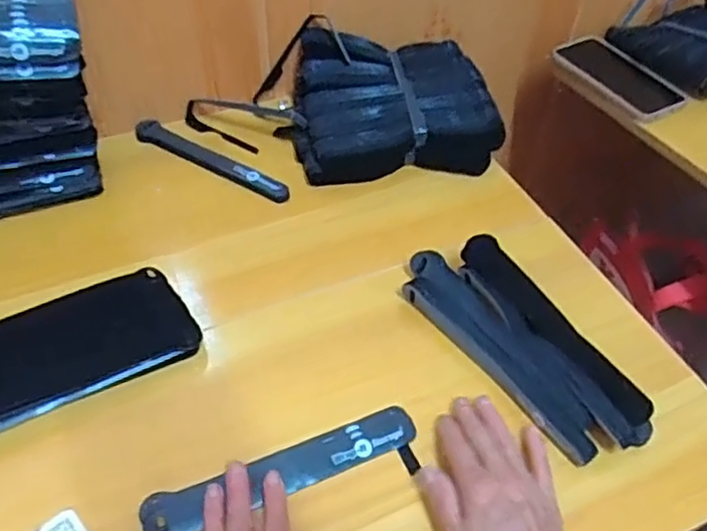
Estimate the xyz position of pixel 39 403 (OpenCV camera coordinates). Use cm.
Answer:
(-23.9, 10.5, 50.6)

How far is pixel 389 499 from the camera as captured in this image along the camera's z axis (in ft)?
1.54

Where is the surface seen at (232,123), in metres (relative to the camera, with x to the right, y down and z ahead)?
(-0.139, -0.163, 0.762)

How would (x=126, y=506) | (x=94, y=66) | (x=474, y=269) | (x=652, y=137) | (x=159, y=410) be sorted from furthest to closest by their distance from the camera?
(x=652, y=137) > (x=94, y=66) > (x=474, y=269) > (x=159, y=410) > (x=126, y=506)

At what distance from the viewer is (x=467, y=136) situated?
0.70 m

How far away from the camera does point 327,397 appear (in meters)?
0.52

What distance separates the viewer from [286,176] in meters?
0.69

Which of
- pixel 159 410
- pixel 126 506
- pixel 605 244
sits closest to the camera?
pixel 126 506

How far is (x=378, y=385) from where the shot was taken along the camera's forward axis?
0.53 m

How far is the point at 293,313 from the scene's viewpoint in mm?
569

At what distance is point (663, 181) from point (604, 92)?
0.18 meters

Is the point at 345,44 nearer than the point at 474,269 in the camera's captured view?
No

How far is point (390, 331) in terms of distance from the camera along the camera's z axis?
0.57m

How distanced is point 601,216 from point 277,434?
0.66 m

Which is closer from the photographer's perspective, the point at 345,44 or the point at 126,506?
the point at 126,506

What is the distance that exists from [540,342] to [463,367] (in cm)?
6.5

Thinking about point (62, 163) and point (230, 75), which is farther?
point (230, 75)

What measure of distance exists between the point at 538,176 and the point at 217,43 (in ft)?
1.73

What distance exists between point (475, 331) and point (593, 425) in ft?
0.37

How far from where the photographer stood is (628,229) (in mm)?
955

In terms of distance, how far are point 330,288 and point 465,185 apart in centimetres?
20.4

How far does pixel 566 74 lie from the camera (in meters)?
0.85

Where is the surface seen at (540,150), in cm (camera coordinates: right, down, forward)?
(28.0, -17.2, 99.4)
